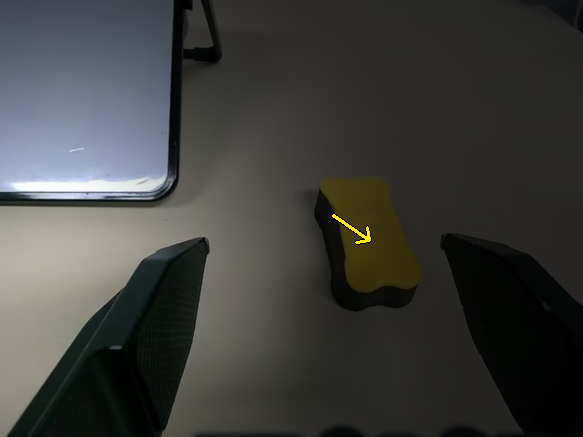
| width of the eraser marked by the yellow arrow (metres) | 0.037 |
